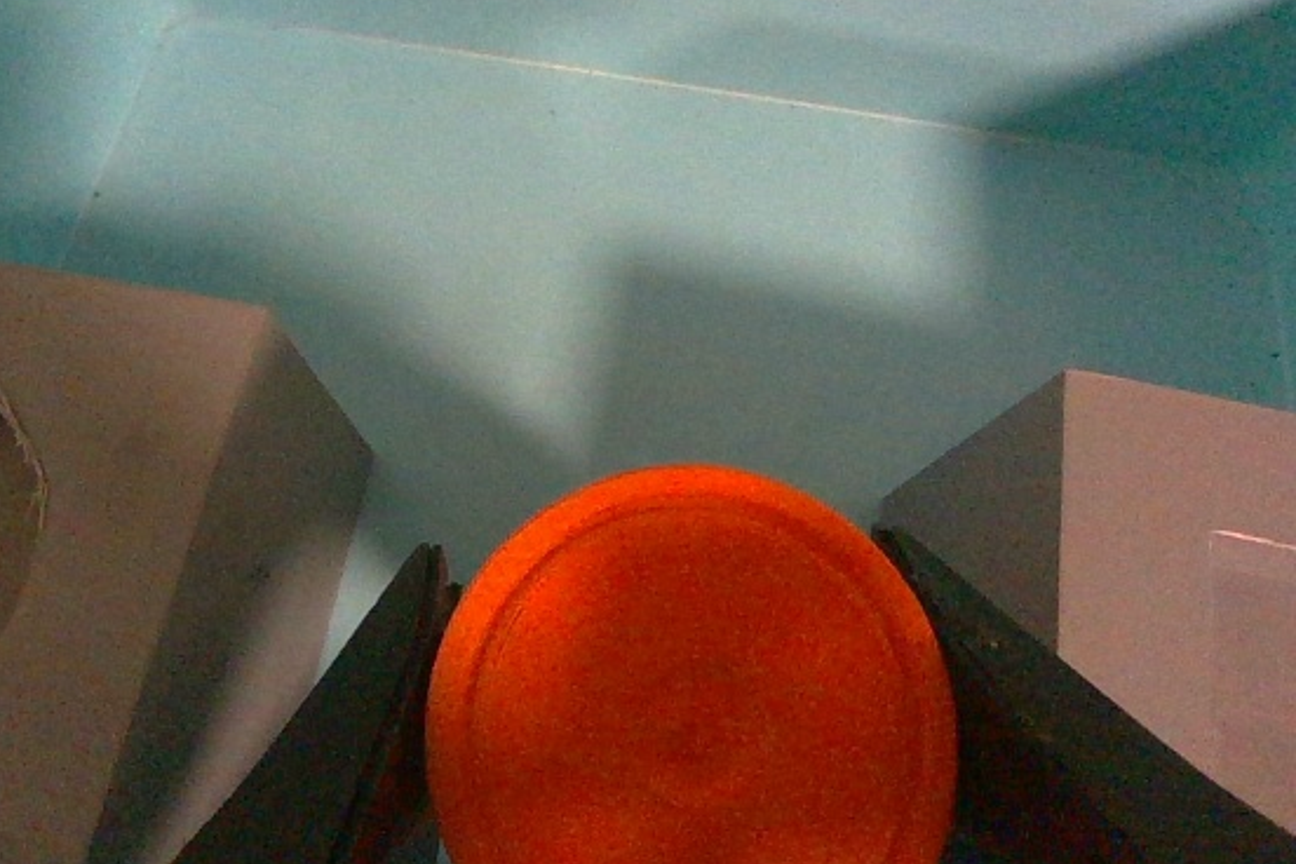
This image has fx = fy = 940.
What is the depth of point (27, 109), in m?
0.218
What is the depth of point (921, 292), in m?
0.233
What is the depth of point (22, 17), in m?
0.211
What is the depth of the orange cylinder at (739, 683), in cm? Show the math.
Actual size ≈ 4.5 cm
Edges: (433, 683), (947, 683)
Apparent size = 947 − 433 = 514 px
Depth = focal length × actual size ÷ apparent size = 940 × 4.5 ÷ 514 = 8.2 cm
